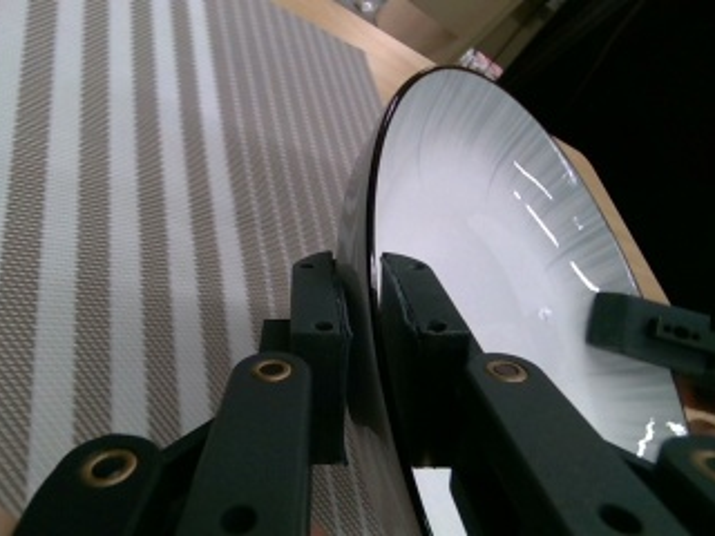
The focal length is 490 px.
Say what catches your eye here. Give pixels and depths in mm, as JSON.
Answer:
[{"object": "plate", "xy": [512, 224], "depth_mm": 208}]

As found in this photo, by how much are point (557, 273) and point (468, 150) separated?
0.066 metres

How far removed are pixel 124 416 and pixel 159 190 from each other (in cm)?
9.5

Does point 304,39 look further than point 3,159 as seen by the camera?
Yes

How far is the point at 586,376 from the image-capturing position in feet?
0.646

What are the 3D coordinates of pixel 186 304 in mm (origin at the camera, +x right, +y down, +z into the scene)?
(-66, 14, 183)

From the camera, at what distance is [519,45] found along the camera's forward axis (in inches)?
76.67

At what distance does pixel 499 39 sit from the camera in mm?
1958

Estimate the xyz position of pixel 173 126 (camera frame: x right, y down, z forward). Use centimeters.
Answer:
(-8.7, -6.7, 22.1)

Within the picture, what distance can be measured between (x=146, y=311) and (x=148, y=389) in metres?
0.029

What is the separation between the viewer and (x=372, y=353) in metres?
0.082

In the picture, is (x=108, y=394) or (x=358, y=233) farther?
(x=108, y=394)

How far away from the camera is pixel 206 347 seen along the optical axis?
180mm

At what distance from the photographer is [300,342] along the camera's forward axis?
0.256 feet

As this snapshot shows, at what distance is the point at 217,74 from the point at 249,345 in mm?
158

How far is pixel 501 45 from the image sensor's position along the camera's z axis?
1.987 metres

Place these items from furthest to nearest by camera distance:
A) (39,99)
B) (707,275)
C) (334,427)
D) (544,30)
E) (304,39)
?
(544,30) → (707,275) → (304,39) → (39,99) → (334,427)

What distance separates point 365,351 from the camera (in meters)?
0.085
